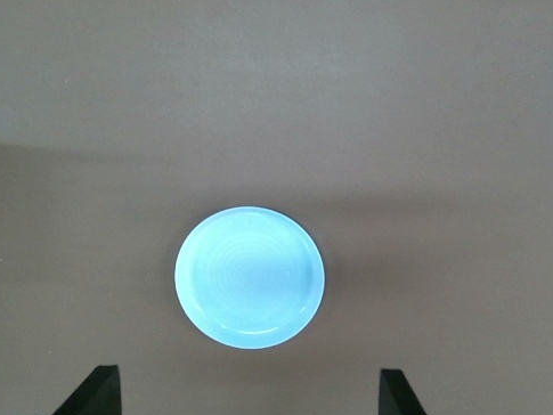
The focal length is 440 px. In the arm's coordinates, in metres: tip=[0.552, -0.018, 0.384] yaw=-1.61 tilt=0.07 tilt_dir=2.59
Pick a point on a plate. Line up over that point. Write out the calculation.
Plate: pixel (249, 271)
Where the gripper would land: (282, 213)
Offset right in the picture ≈ -0.042 m
Offset up in the picture ≈ -0.075 m
Picture right, in the arm's axes = (cos(yaw), sin(yaw)) = (cos(-1.61), sin(-1.61)) = (-0.039, -0.999)
Picture up, in the arm's axes = (-sin(yaw), cos(yaw)) = (0.999, -0.039)
Move = offset right × picture right + offset up × picture up = -0.042 × (-0.039, -0.999) + (-0.075) × (0.999, -0.039) = (-0.073, 0.045) m
New position = tip + move = (0.552, -0.018) + (-0.073, 0.045) = (0.479, 0.027) m
Length of the move = √((-0.073)² + 0.045²) = 0.086 m
Lined up to begin with (within 0.02 m)? 0.086 ≥ 0.02, so no
